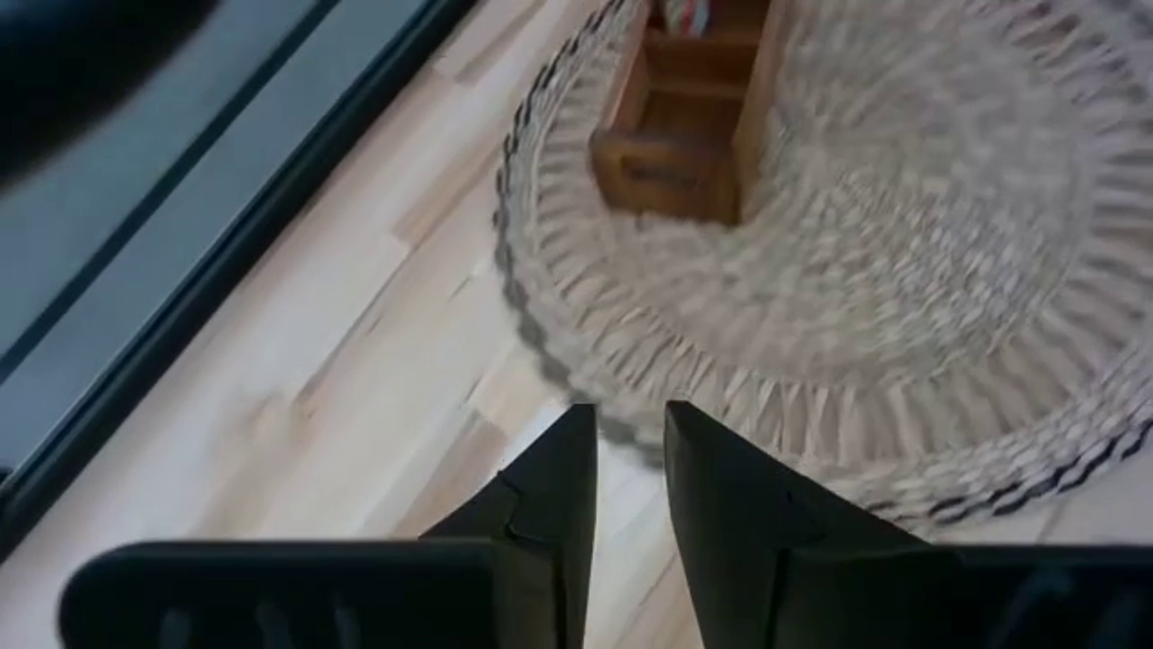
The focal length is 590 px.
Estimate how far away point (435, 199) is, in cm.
37.7
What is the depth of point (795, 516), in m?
0.06
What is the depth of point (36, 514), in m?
0.36
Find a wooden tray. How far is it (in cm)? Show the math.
Pixel: (674, 186)
Endpoints: (614, 86), (764, 116)
Size in the image = √((764 − 614)² + (116 − 86)²) = 153 px
Actual size ≈ 7.8 cm
Distance from the camera = focal length × actual size ÷ size in the image = 590 × 7.8 ÷ 153 = 30.1 cm
